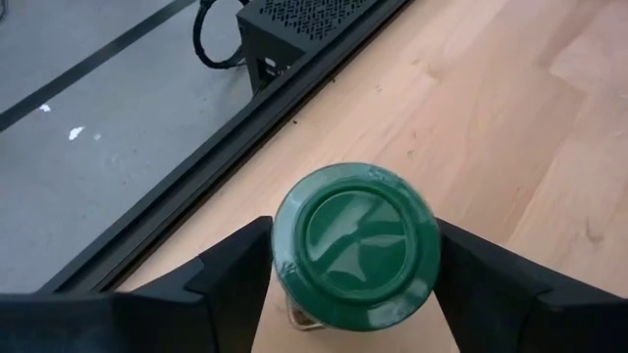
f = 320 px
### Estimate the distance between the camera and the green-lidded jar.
Around 3.2 inches.

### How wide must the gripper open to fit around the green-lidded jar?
Around 1.7 inches.

